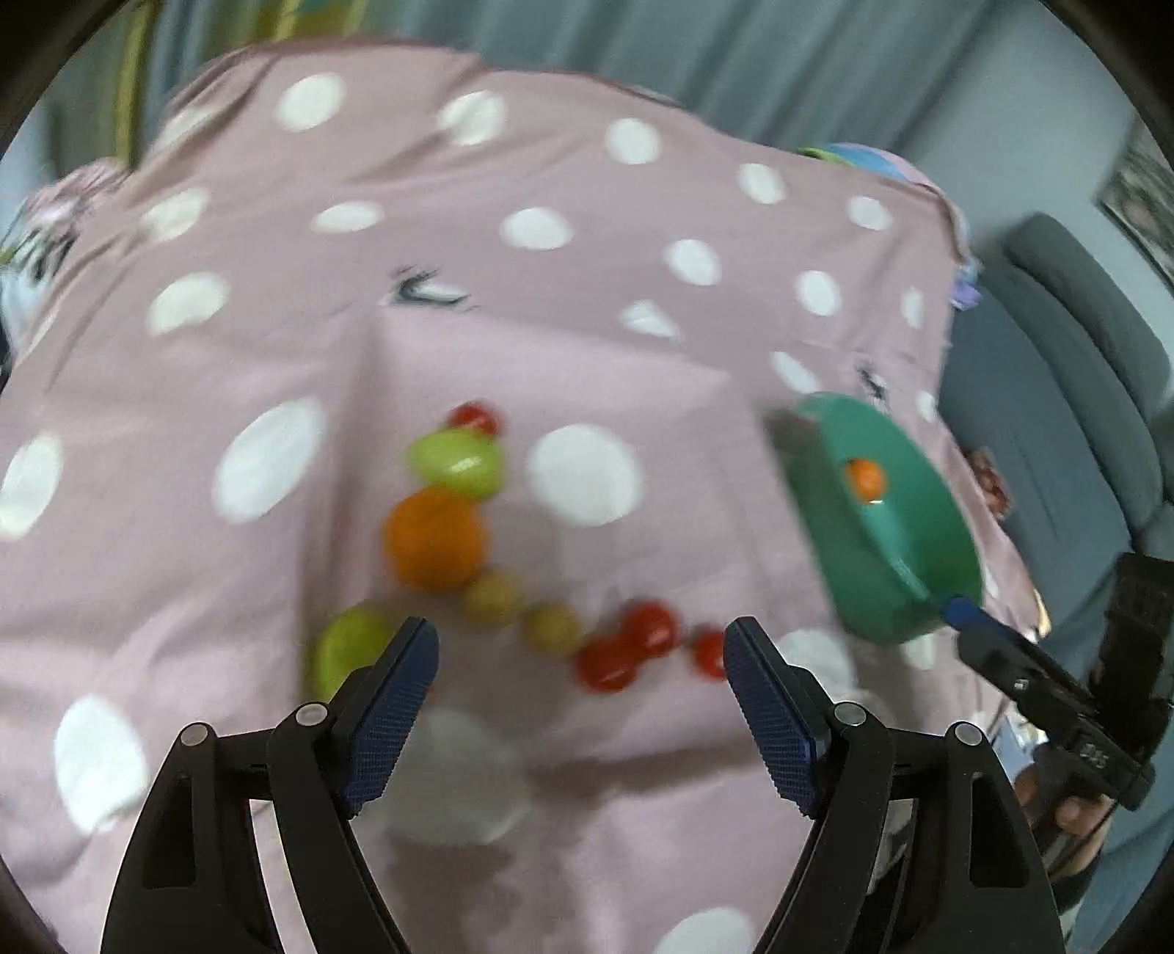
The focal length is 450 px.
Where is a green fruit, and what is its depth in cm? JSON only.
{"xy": [467, 461], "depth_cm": 21.3}
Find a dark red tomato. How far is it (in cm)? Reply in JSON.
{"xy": [650, 627], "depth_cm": 20.6}
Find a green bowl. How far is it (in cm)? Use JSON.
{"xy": [874, 581], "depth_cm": 22.8}
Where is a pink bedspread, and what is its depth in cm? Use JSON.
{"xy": [348, 243], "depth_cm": 32.0}
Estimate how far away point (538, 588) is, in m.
0.222
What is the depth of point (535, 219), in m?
0.420
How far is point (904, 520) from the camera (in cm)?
35.5
